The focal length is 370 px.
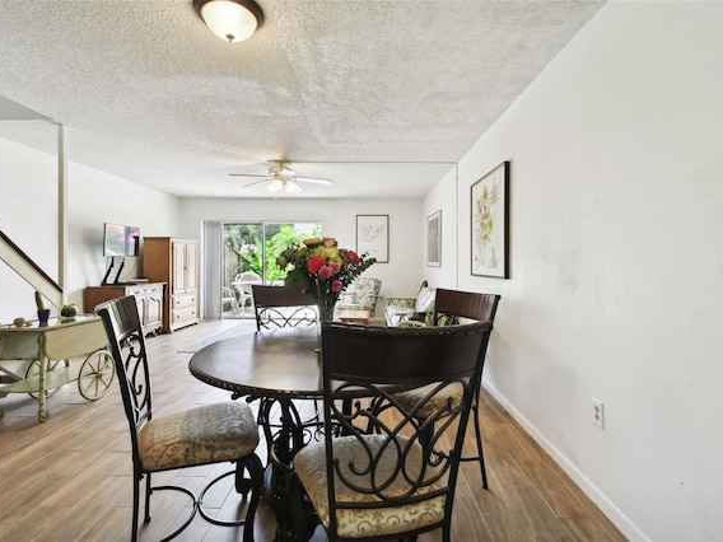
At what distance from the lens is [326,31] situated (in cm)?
191

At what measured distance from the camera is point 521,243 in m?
2.58

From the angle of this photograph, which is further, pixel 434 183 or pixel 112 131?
pixel 434 183

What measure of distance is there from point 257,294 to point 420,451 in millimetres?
1710

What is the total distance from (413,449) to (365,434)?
0.18 meters

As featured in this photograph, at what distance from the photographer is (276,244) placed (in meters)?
6.99

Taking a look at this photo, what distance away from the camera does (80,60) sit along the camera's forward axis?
219cm

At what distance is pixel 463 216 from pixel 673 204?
2758 millimetres

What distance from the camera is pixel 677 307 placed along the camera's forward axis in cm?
130

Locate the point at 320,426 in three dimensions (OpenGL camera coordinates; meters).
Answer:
(-0.26, -0.96, -2.26)

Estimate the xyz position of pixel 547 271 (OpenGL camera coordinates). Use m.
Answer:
(1.12, 0.00, -2.22)

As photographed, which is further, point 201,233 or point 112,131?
point 201,233

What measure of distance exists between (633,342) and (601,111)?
1066 mm

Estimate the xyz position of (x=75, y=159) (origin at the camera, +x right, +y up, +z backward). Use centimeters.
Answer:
(-341, 133, -434)

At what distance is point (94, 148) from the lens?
3.89 meters

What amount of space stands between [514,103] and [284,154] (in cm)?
244

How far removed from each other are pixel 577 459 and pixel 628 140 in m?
1.55

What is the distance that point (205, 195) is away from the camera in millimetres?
6645

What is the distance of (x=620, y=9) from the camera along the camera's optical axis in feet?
5.26

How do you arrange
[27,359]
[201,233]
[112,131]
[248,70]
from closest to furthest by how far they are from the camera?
[248,70] → [27,359] → [112,131] → [201,233]

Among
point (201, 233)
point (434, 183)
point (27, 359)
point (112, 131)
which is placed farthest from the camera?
point (201, 233)

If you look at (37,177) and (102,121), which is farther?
(37,177)

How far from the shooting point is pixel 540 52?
81.9 inches
